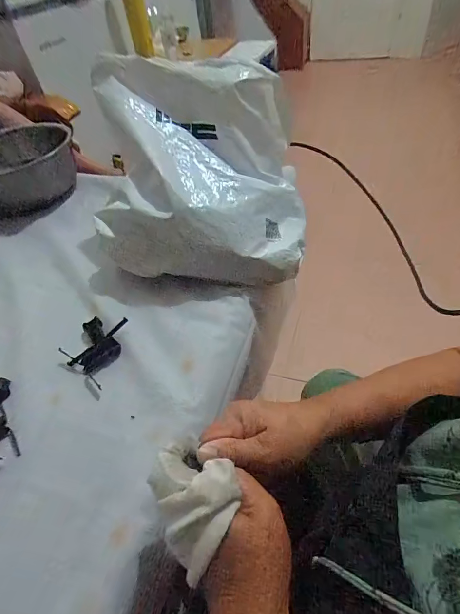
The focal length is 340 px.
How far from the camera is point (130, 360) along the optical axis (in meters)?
0.397

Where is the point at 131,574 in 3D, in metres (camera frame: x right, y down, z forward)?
(-0.079, 0.214, 0.265)

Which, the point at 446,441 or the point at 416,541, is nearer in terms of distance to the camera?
the point at 416,541

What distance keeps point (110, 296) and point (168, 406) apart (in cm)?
19.6

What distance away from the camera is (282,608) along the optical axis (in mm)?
191

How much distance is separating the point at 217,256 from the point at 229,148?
156mm

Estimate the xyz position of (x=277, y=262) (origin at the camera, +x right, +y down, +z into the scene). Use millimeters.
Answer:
(64, -58, 452)

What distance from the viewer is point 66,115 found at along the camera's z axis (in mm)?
1348

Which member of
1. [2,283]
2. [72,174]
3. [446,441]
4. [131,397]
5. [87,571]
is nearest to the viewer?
[446,441]

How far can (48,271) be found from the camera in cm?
54.8

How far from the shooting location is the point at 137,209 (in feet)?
1.437

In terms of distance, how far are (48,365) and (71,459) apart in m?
0.127

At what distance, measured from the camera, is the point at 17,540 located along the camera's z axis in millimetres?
293

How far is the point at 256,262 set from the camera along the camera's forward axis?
0.446m

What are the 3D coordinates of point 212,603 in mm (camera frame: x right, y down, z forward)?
(-11, 179, 197)

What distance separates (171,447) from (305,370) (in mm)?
902

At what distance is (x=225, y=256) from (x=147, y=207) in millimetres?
113

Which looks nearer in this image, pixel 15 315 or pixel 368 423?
pixel 368 423

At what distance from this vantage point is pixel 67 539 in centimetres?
29.0

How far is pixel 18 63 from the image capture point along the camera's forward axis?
55.03 inches

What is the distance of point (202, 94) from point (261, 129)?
9.6cm

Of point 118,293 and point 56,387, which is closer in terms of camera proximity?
point 56,387

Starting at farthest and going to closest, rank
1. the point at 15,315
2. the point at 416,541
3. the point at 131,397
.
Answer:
1. the point at 15,315
2. the point at 131,397
3. the point at 416,541
